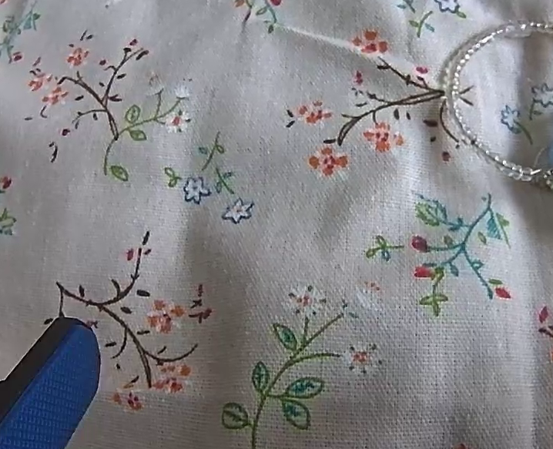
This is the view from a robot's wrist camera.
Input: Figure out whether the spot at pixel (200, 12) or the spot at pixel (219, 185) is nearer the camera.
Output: the spot at pixel (219, 185)
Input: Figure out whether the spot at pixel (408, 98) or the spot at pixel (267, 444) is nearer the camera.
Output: the spot at pixel (267, 444)
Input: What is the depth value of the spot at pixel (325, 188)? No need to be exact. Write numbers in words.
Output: one hundred sixty-nine millimetres
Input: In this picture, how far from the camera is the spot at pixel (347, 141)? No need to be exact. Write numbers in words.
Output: one hundred seventy-three millimetres
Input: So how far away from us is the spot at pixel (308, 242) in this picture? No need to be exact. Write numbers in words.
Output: one hundred sixty-four millimetres
